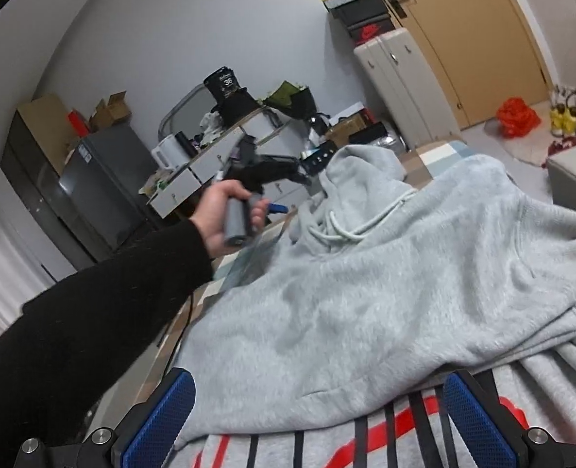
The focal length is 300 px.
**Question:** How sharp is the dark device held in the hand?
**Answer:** Blurred.

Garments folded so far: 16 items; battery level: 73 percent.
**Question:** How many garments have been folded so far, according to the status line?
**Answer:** 16 items.

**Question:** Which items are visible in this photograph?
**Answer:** A grey garment with a pale cord, a striped cloth, a hand holding a dark device, blue gripper tips and assorted background clutter are visible.

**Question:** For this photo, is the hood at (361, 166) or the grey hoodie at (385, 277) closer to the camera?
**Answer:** grey hoodie

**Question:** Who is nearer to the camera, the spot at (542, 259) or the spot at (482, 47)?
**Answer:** spot at (542, 259)

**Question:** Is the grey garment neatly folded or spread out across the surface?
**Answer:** The grey garment is spread out across the surface.

